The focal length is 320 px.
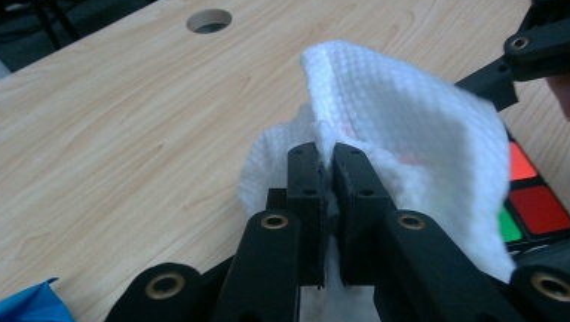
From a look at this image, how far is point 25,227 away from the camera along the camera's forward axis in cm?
21.5

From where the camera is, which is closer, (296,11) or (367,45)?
(367,45)

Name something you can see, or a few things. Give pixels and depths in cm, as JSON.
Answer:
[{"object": "white textured paper wipe", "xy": [394, 131], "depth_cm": 10.1}]

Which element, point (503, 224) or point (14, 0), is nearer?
point (503, 224)

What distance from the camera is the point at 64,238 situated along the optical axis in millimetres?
209

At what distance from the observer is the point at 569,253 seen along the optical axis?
86 mm

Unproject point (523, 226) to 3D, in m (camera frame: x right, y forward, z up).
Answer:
(0.069, 0.091, -0.019)

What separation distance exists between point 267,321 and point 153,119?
0.251 metres

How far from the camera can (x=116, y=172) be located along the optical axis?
0.237m

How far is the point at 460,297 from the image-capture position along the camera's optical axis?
4.8 cm

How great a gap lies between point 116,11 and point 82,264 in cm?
164.4

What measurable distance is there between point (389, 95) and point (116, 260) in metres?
0.185

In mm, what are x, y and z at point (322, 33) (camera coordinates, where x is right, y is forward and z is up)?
(39, 325, 130)

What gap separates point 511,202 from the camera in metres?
0.084

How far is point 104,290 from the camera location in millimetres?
187

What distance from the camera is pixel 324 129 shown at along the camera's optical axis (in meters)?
0.099

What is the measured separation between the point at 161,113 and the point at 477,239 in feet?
0.826

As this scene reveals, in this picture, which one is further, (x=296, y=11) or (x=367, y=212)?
(x=296, y=11)
